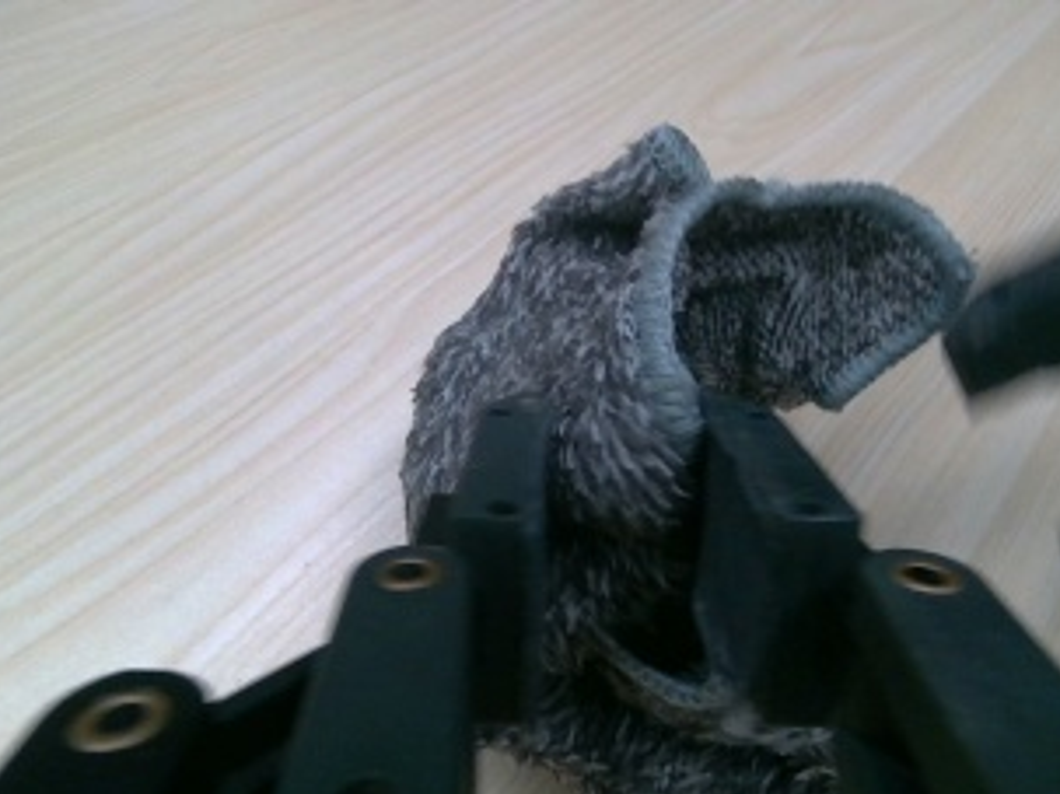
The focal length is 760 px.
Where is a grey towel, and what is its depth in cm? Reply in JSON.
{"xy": [753, 288], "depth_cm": 13.9}
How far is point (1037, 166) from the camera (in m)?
0.281
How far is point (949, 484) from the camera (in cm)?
19.4
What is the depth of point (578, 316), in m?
0.122
